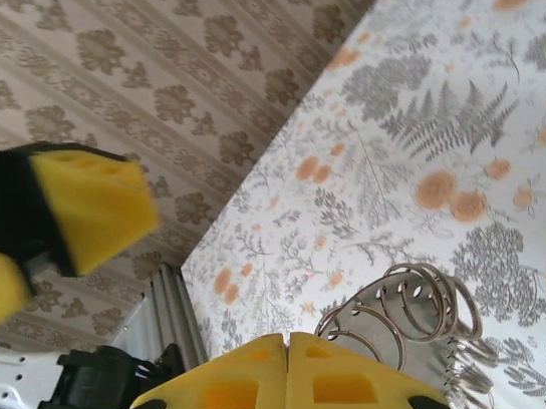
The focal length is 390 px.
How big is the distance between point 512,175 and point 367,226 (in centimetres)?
14.2

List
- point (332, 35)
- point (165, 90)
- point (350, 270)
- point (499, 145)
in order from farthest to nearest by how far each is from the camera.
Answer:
1. point (332, 35)
2. point (165, 90)
3. point (350, 270)
4. point (499, 145)

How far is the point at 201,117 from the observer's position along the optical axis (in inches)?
27.28

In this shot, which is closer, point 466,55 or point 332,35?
point 466,55

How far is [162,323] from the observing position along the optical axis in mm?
647

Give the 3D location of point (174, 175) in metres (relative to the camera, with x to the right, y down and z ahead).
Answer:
(-0.179, -0.052, 0.713)

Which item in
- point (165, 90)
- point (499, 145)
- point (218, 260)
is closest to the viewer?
point (499, 145)

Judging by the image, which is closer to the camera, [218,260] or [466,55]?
[466,55]

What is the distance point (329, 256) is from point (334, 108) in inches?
9.76

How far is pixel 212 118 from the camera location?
2.298 ft

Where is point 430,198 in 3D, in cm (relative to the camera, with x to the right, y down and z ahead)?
(14.7, -0.5, 36.3)

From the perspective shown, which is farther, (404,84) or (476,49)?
(404,84)

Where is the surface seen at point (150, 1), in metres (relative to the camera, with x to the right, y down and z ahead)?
(-0.189, -0.313, 0.601)

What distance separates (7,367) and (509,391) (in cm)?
45.0

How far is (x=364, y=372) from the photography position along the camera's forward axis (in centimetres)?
7.1

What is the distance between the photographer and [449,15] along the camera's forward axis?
0.477m

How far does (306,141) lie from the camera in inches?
23.18

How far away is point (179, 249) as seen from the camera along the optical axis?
76.9 centimetres

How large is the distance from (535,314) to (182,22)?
2.009 feet

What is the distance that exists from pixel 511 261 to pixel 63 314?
74.0 centimetres

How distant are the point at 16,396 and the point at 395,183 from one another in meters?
0.437

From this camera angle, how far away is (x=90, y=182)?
0.156 metres

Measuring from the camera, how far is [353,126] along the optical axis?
514mm
